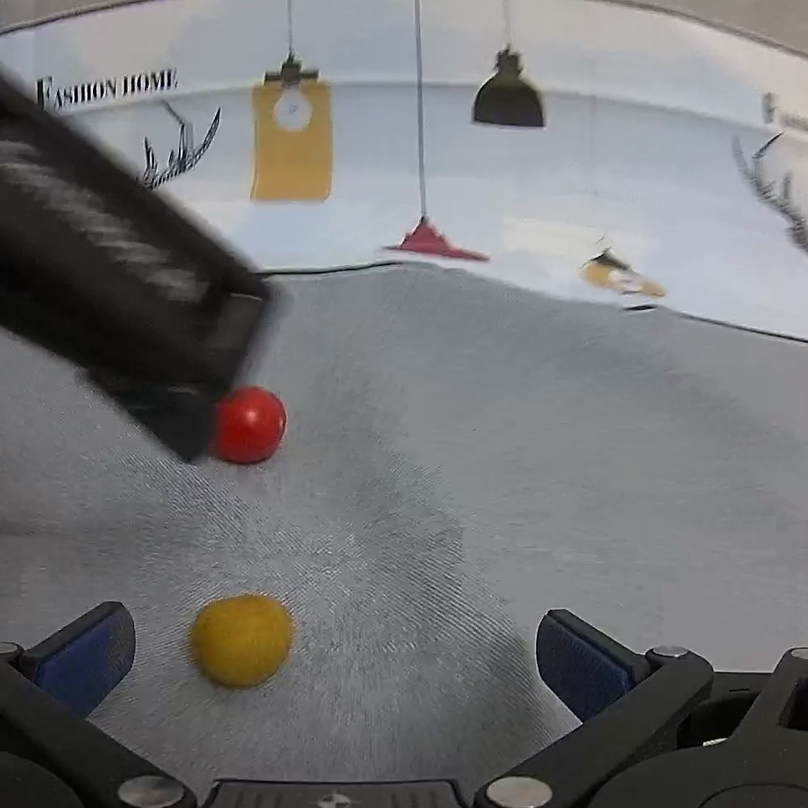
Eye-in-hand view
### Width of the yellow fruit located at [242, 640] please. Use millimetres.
Approx. 29 mm

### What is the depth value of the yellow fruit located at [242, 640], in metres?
Approx. 0.156 m

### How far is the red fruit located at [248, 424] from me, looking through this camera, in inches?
Approx. 9.0 in

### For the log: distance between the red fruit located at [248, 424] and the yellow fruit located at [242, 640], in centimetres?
Approx. 9.4 cm

